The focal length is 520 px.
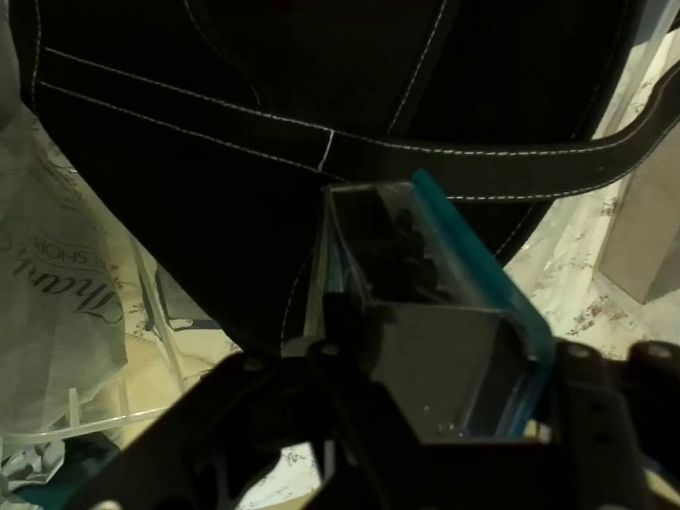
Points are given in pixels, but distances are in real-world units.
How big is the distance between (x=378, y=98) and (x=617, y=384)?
0.246 metres

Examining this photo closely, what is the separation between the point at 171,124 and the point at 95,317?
0.171 meters

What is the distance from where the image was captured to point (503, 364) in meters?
0.128

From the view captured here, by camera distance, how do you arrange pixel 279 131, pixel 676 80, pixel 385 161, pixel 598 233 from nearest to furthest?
pixel 385 161 → pixel 279 131 → pixel 676 80 → pixel 598 233

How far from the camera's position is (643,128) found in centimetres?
31.5

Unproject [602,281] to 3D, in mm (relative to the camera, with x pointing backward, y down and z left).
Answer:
(-1095, 54, -533)

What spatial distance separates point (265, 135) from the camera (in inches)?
12.54

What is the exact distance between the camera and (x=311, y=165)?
1.033 ft

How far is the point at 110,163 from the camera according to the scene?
14.21 inches

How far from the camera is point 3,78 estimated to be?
0.403 meters

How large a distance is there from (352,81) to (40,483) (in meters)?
0.363

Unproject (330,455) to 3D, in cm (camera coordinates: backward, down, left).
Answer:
(-11.0, 4.3, 0.2)

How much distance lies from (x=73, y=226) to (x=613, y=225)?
928mm

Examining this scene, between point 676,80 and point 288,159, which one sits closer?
point 288,159

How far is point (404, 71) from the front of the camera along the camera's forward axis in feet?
1.049

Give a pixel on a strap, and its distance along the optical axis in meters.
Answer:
[511, 174], 0.266 meters

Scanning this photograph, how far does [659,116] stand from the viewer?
337 mm

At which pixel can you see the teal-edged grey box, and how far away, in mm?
(443, 361), 137 mm

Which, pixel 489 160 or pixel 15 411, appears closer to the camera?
pixel 489 160
